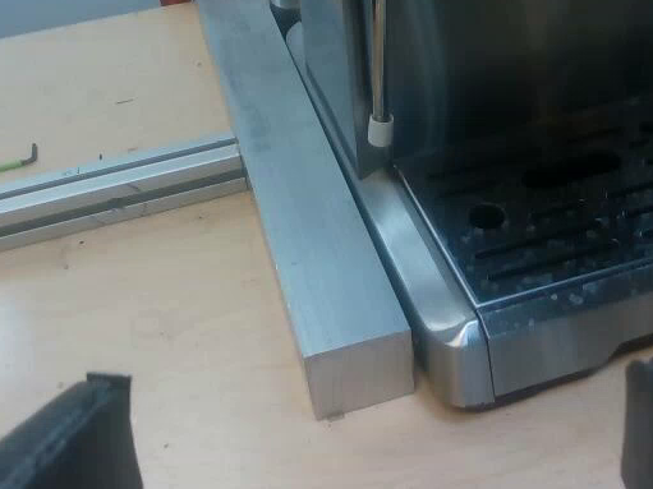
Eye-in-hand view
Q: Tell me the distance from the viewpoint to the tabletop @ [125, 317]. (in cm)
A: Maybe 43.8 cm.
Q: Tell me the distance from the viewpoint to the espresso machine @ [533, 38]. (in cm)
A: Looks like 39.5 cm.
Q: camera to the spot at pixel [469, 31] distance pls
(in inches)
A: The spot at pixel [469, 31] sits about 14.9 in away.
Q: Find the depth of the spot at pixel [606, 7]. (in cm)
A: About 39.6 cm from the camera.
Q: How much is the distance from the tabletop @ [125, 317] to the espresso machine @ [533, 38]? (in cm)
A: Around 26.5 cm, point to point.
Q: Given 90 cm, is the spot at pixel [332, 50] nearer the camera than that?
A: yes
